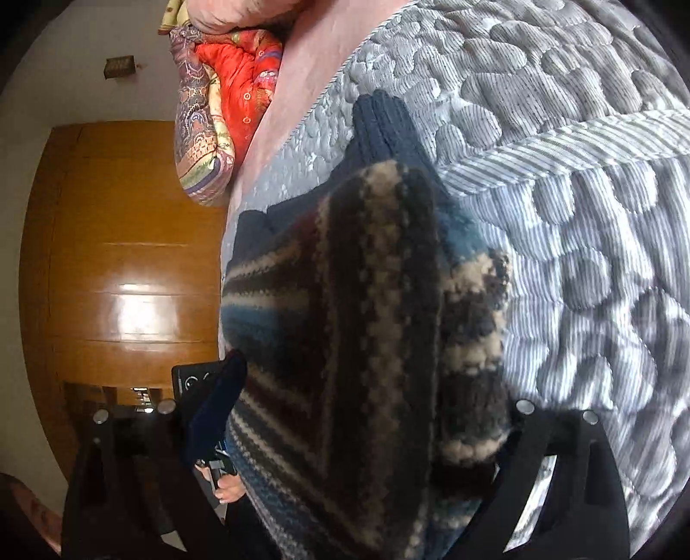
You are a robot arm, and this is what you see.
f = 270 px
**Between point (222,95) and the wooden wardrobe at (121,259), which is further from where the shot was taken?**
The wooden wardrobe at (121,259).

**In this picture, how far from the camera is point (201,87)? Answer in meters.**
0.480 meters.

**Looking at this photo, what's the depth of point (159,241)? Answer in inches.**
67.9 inches.

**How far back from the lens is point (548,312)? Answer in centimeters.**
6.7 centimeters.

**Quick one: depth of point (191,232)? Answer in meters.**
1.862 meters.

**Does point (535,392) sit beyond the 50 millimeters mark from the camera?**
Yes.

